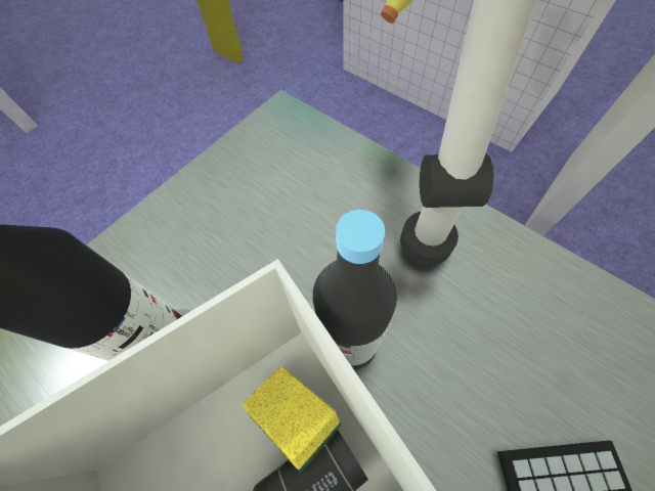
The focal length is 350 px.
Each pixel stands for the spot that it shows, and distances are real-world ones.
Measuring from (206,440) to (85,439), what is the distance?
13.8 centimetres

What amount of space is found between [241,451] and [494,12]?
1.666 feet

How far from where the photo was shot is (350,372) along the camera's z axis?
10.04 inches

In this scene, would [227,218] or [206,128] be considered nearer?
[227,218]

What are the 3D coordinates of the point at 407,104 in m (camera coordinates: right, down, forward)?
(0.366, -0.642, 1.615)

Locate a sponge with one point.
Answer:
[292, 416]

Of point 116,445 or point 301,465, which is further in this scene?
point 116,445

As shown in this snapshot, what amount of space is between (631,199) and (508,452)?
4.544ft

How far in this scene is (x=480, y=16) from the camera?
28.1cm

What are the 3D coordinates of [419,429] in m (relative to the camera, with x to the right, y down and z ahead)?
(0.112, 0.224, 0.431)

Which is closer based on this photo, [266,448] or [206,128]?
[266,448]

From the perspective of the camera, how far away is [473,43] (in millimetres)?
296

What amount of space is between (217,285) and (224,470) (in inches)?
9.31

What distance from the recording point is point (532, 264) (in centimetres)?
52.7

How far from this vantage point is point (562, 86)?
163.5 cm

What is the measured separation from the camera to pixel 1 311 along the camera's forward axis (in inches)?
10.21

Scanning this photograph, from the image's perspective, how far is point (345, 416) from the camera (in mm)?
437

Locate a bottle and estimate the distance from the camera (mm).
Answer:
(356,289), 264 mm

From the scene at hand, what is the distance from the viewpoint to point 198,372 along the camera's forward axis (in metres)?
0.374
